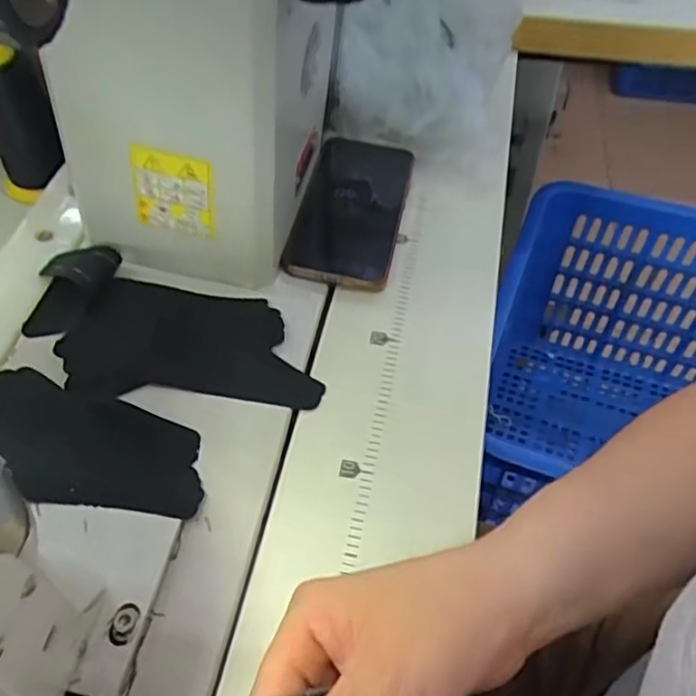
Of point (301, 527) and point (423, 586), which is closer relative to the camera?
point (423, 586)

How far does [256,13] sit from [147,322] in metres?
0.20

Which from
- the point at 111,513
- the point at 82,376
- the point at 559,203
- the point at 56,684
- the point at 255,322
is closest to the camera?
the point at 56,684

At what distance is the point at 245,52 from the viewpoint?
12.58 inches

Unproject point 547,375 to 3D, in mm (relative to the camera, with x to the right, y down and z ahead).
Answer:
(300, 42, 989)

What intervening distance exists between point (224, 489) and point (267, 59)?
0.23 meters

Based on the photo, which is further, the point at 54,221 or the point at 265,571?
the point at 54,221

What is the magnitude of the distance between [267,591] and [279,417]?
10.4 centimetres

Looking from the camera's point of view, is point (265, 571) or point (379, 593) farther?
point (265, 571)

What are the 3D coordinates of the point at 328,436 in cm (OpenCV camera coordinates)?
(-1.2, 5.3, 39.3)

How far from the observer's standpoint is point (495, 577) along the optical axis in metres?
0.23

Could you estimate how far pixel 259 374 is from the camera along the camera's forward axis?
0.40 meters

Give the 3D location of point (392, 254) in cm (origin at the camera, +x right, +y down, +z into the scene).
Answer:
(3.3, -7.0, 48.8)

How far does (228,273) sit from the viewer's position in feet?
1.44

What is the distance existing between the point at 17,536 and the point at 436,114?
458 mm

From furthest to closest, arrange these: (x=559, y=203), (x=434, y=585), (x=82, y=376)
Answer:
(x=559, y=203) > (x=82, y=376) > (x=434, y=585)

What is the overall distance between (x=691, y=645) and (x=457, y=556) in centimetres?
8.0

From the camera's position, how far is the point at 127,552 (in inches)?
12.94

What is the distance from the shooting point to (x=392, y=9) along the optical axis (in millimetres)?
520

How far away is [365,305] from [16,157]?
0.973ft

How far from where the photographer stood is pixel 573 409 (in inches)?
37.55

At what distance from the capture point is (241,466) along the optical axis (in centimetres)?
37.4

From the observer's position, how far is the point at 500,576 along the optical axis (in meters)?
0.23
